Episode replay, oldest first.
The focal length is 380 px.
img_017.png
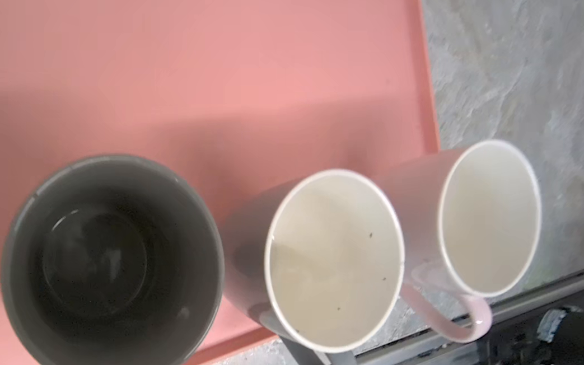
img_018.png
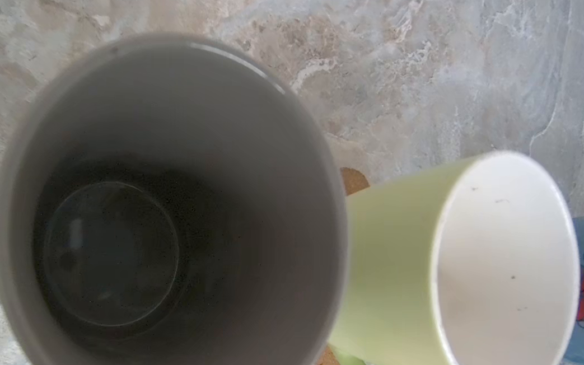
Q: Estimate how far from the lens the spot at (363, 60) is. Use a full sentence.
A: Relative to the camera, the spot at (363, 60) sits at a depth of 0.302 m.
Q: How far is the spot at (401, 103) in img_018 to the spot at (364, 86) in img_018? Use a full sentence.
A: The spot at (364, 86) in img_018 lies at a distance from the spot at (401, 103) in img_018 of about 0.035 m.
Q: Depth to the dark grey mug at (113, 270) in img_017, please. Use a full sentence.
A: The camera sees the dark grey mug at (113, 270) in img_017 at a depth of 0.217 m.
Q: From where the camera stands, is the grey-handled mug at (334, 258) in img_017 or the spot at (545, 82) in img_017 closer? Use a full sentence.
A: Of the spot at (545, 82) in img_017 and the grey-handled mug at (334, 258) in img_017, the one nearer the lens is the grey-handled mug at (334, 258) in img_017.
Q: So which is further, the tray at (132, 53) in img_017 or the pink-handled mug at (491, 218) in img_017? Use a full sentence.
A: Of the two, the tray at (132, 53) in img_017 and the pink-handled mug at (491, 218) in img_017, the farther is the pink-handled mug.
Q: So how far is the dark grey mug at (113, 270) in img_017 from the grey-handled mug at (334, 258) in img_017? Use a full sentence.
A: Measured point to point, the dark grey mug at (113, 270) in img_017 and the grey-handled mug at (334, 258) in img_017 are 0.140 m apart.
